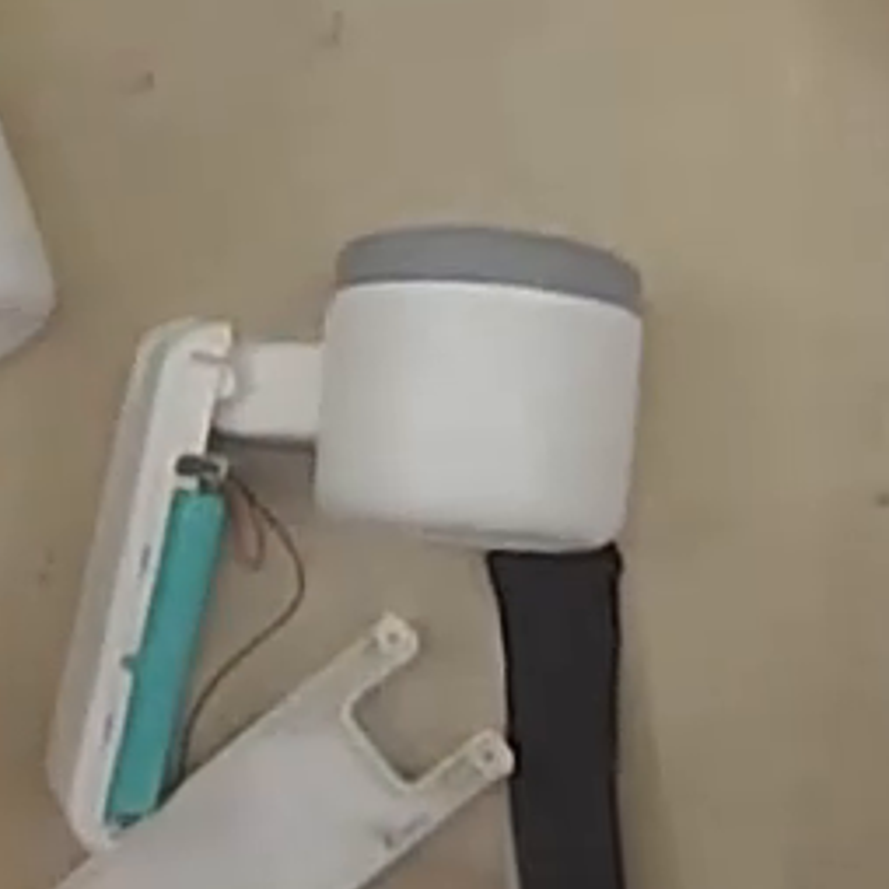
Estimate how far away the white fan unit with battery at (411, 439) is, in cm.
41.6
